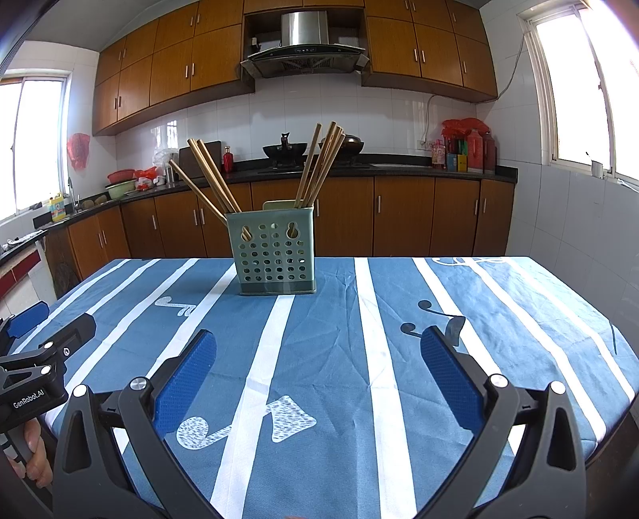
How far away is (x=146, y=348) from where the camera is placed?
0.850 feet

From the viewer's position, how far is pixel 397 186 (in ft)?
4.57

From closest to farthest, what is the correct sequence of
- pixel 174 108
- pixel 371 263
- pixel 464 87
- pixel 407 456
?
1. pixel 407 456
2. pixel 371 263
3. pixel 464 87
4. pixel 174 108

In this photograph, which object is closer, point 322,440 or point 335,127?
point 322,440

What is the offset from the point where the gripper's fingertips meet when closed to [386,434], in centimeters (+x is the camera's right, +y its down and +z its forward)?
(5.7, 11.4, 3.8)

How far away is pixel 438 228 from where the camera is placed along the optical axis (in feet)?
4.89

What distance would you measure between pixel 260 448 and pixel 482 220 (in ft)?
5.96

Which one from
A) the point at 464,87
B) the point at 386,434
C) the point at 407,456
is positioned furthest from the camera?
the point at 464,87

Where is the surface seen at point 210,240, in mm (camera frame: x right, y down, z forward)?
(-717, -127, 1518)

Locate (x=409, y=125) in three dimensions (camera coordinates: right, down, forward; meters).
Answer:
(0.745, -1.104, 1.716)

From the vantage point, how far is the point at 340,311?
0.34 meters

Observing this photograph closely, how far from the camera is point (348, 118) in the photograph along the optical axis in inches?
67.52

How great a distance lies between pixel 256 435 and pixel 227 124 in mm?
2123

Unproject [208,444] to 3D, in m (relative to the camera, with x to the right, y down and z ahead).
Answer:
(-0.096, 0.161, 0.154)

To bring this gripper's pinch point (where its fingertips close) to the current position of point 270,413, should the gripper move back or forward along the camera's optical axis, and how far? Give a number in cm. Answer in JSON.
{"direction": "forward", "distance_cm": 6.4}

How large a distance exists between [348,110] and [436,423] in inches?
79.55

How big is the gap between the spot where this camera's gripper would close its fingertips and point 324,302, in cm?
24.1

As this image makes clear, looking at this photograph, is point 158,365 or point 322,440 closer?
point 322,440

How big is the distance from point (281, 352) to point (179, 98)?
1.97m

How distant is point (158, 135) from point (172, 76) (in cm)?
67.7

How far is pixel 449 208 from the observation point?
4.706 ft

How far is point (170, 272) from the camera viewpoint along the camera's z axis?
47.5 cm

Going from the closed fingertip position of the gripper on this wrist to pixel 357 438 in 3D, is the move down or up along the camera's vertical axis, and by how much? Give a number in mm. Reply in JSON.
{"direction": "down", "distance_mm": 115}

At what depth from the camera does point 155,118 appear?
164.9cm

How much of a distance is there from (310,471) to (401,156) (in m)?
2.08

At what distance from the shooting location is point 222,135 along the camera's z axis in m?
1.75

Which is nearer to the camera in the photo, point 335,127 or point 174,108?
point 335,127
